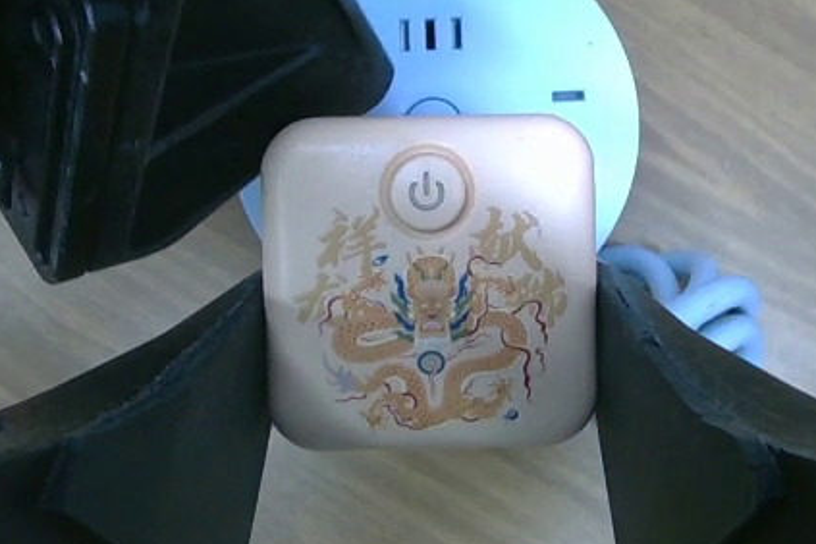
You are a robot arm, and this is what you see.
Operator: If the photo is rotated 90 degrees clockwise, which ends up farther left: the power button at (427, 188) or the round white socket hub?
(A) the round white socket hub
(B) the power button
Robot: B
Operator: If you swept your eyes up from the bottom edge of the picture, which of the power button at (427, 188) or the round white socket hub would you come to first?
(A) the power button
(B) the round white socket hub
Robot: A
